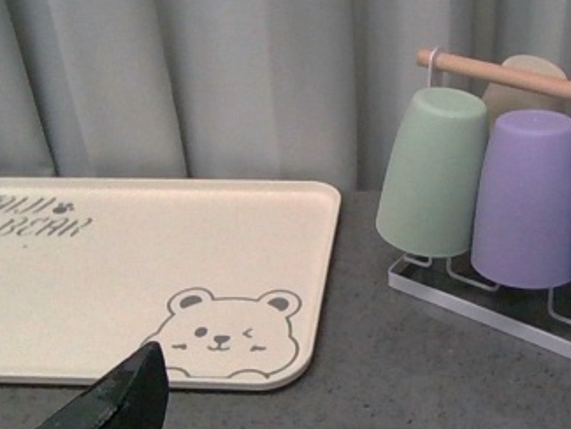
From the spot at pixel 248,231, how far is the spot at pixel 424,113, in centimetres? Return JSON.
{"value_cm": 23.8}
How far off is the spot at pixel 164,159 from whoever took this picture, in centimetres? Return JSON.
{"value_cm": 72.2}
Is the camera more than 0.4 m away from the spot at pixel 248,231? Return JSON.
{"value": true}
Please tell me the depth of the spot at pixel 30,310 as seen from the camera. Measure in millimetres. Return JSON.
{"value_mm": 588}
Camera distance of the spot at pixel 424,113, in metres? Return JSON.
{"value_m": 0.476}
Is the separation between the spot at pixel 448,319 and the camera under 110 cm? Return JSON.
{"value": true}
